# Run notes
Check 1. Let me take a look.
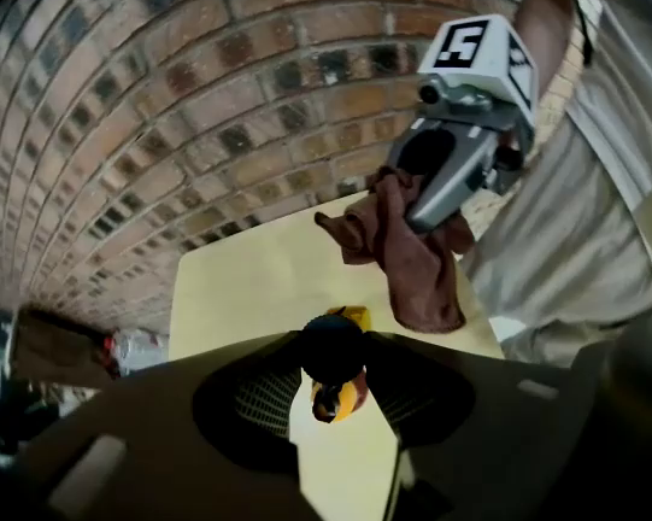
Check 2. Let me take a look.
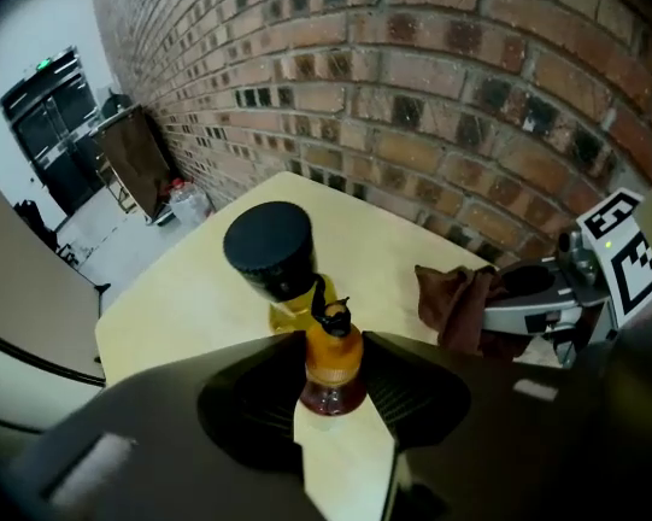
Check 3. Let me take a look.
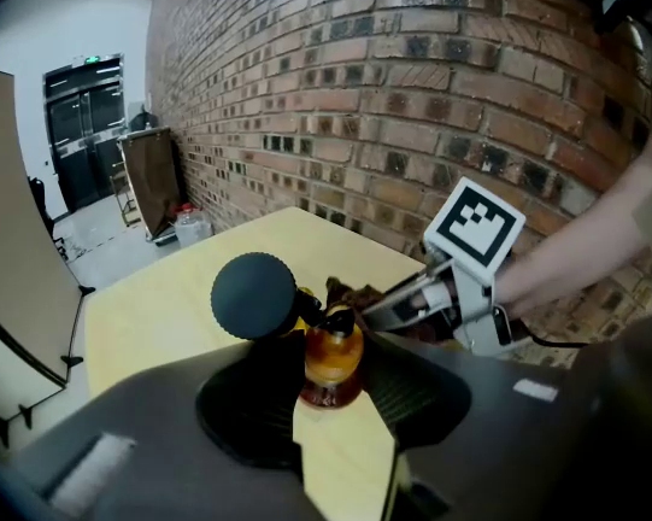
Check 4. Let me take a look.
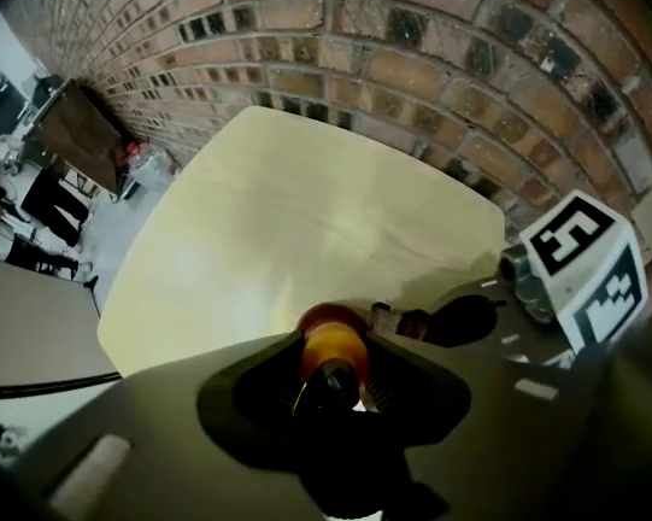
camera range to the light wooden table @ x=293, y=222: 26 centimeters
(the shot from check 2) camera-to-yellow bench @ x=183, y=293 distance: 27 centimeters
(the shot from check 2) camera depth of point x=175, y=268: 30 centimeters
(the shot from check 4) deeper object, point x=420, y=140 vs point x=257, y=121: point x=257, y=121
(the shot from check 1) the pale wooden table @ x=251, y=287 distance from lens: 34 centimeters
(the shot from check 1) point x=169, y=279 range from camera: 51 centimeters
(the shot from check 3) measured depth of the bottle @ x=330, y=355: 9 centimeters
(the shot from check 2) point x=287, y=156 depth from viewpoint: 43 centimeters
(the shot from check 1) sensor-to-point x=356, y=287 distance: 30 centimeters
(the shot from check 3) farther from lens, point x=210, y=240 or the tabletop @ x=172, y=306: point x=210, y=240
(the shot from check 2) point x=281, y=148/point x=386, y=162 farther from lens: point x=281, y=148
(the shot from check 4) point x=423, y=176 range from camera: 28 centimeters
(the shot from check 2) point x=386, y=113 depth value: 23 centimeters
